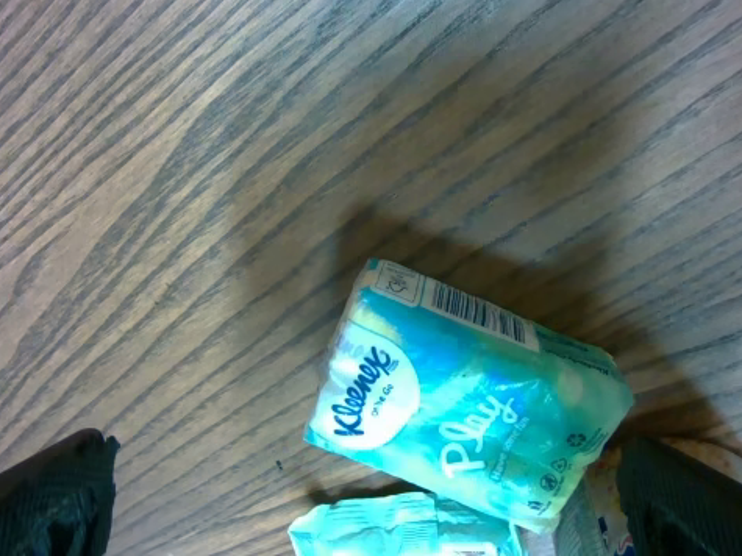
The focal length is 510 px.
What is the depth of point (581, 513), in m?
0.143
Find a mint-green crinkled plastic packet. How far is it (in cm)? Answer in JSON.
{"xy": [470, 402], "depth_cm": 12.7}
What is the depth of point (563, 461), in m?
0.131
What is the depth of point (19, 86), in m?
0.143
